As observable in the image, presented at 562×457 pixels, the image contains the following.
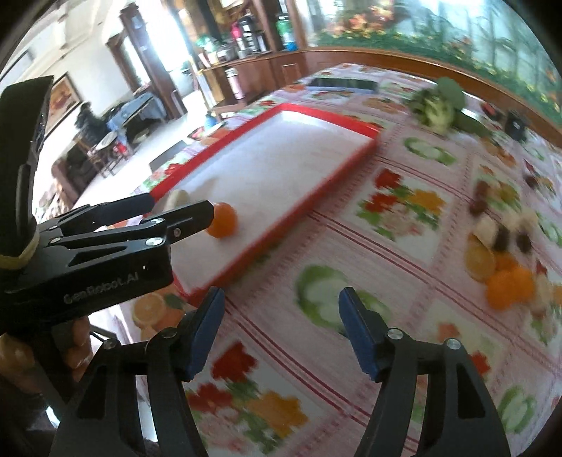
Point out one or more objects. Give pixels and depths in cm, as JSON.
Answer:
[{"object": "tray", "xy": [316, 196], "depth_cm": 20.1}]

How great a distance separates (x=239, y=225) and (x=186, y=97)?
4.54 meters

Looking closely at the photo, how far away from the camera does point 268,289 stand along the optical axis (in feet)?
0.60

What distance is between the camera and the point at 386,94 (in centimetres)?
35.5

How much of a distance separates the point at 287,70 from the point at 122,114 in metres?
2.80

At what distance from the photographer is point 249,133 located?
333mm

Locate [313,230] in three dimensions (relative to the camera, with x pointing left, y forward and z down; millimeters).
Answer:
(-33, 208, -4)

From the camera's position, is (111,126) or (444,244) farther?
(111,126)

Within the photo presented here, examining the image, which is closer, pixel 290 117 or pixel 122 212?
pixel 122 212

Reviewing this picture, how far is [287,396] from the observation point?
0.416 ft

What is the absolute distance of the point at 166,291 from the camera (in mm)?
204

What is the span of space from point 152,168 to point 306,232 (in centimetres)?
113.0

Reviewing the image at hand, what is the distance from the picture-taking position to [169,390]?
0.05m

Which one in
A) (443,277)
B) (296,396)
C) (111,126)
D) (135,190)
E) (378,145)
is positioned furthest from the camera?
(111,126)

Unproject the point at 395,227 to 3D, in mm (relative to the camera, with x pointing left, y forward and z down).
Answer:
(-112, 186, -7)

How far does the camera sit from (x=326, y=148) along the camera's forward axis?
27.3 cm

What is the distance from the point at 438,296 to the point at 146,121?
4503 mm

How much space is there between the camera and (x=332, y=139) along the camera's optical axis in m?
0.28
